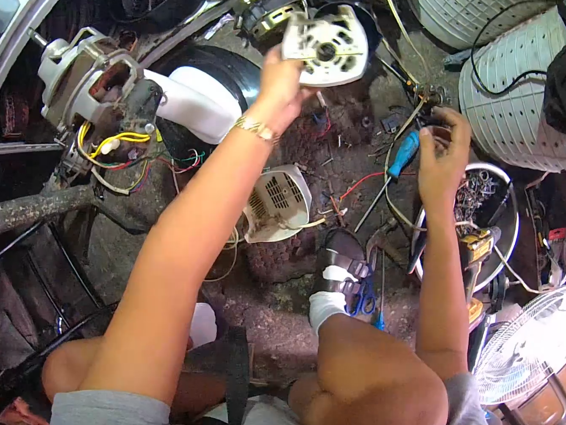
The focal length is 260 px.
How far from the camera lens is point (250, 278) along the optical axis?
0.616m

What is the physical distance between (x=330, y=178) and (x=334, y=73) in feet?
0.834

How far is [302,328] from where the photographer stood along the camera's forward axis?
638 millimetres

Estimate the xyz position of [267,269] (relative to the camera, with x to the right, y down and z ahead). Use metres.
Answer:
(-0.036, 0.134, 0.605)

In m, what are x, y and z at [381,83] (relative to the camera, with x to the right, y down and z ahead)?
(0.216, -0.276, 0.488)

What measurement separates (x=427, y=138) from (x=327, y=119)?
0.260 meters

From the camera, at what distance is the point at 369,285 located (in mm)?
581

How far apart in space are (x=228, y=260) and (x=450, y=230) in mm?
473

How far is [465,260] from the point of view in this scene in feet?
1.288

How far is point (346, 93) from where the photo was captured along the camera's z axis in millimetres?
509

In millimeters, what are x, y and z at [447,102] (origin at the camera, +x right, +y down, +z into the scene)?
(327, -209, 407)

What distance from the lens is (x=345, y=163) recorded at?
529mm

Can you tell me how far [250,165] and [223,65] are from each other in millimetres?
335

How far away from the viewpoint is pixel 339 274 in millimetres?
527

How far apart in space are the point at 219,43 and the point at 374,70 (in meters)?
0.359

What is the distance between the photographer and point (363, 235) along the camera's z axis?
54.3 cm

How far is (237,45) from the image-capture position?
19.86 inches
